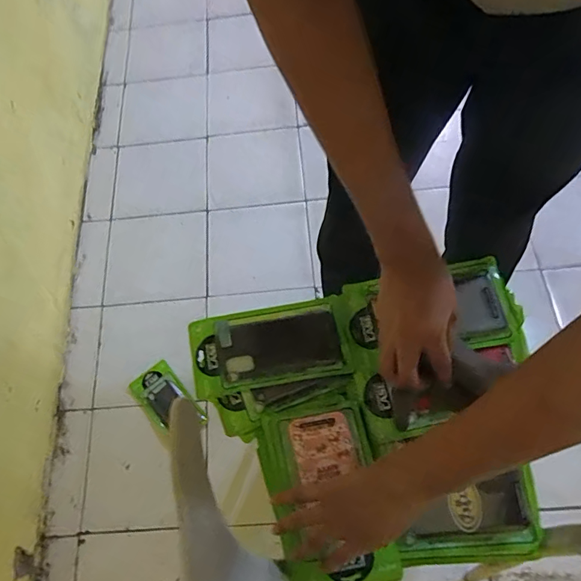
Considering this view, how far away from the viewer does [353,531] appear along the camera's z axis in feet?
1.330

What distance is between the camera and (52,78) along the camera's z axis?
132.8cm

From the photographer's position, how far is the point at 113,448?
3.378 feet

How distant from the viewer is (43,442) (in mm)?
997

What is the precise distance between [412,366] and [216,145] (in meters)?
1.208

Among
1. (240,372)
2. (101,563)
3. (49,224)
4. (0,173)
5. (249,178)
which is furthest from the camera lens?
(249,178)

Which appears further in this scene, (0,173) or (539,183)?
(0,173)

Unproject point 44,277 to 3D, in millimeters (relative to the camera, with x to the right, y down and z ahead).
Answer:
(-615, -27, 1103)

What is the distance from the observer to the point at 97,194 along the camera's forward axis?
1.391 metres

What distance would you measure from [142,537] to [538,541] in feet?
2.668

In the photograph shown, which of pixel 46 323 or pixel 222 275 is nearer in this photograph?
pixel 46 323

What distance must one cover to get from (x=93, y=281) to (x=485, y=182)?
102.1cm

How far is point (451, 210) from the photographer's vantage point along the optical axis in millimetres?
681

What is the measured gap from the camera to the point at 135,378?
110.5cm

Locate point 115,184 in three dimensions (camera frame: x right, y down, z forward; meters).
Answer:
(-0.543, -0.315, 1.414)

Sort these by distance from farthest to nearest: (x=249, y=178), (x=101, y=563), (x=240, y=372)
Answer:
1. (x=249, y=178)
2. (x=101, y=563)
3. (x=240, y=372)

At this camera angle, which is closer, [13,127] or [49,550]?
[49,550]

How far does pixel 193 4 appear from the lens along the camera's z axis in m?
1.871

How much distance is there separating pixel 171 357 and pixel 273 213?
1.698 feet

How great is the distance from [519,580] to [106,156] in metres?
1.587

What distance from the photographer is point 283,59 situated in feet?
1.260

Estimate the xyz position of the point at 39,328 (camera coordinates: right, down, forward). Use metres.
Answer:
(-0.600, 0.094, 1.038)

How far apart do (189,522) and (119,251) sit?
1067 millimetres
